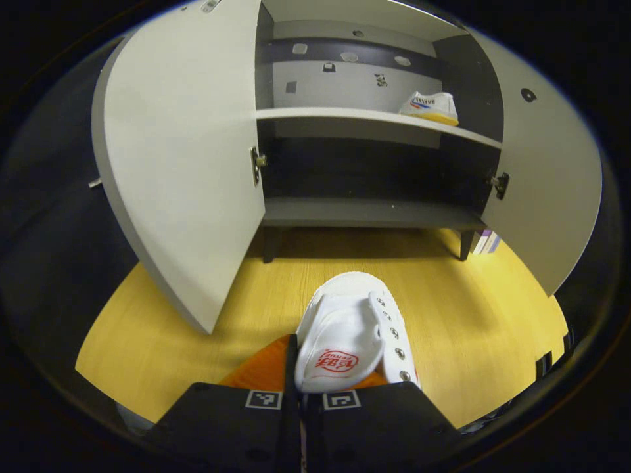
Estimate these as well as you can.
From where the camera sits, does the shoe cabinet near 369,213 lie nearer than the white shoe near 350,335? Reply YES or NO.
NO
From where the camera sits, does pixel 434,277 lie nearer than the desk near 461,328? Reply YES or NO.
NO
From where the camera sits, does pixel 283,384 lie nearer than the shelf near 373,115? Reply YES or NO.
YES
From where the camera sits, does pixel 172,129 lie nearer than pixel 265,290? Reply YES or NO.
YES
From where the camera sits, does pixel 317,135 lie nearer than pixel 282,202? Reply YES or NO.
NO
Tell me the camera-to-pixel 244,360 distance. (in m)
0.256 m
